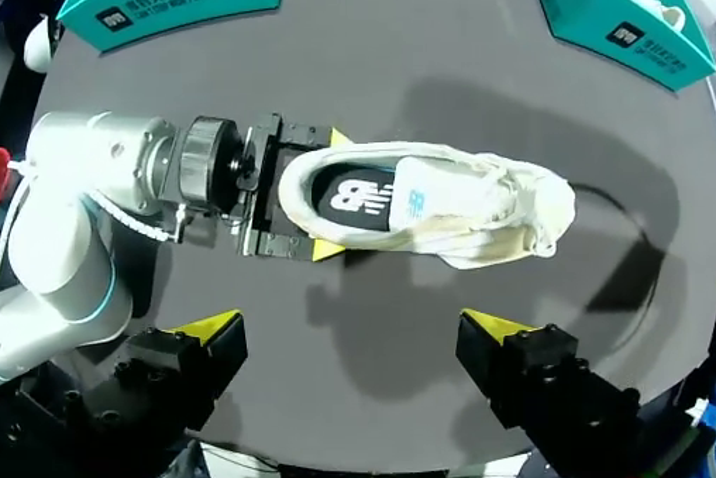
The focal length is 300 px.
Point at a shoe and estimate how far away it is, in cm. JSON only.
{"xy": [468, 209], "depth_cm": 20.6}
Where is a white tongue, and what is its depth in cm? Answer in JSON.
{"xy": [431, 188], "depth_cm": 21.0}
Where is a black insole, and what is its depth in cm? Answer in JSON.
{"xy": [350, 193], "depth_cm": 27.0}
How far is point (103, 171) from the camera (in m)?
0.201
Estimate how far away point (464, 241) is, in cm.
23.5
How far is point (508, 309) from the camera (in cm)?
29.0
